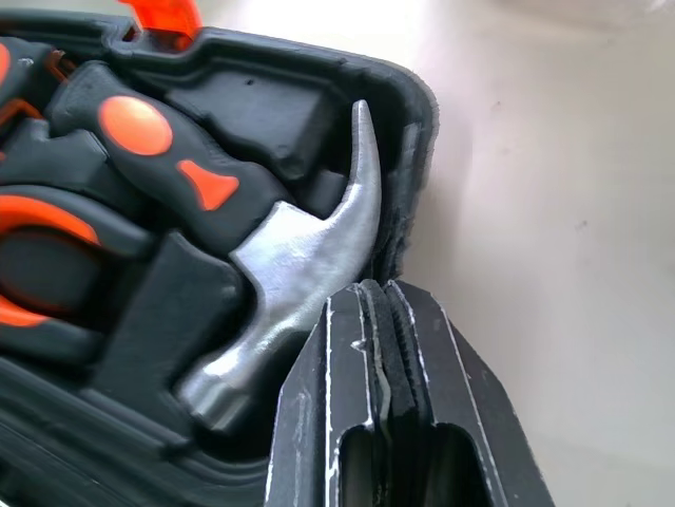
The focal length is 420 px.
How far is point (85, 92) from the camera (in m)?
0.133
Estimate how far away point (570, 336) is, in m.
0.108
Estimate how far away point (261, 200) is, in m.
0.108
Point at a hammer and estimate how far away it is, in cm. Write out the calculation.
Position in the image: (299, 258)
Edge pixels: (189, 410), (377, 151)
Size in pixels = √((377 - 189)² + (410 - 151)²) = 320 px
Physical size ≈ 7.8 cm
Distance = focal length · physical size / size in pixels = 420 · 7.8 / 320 = 10.2 cm
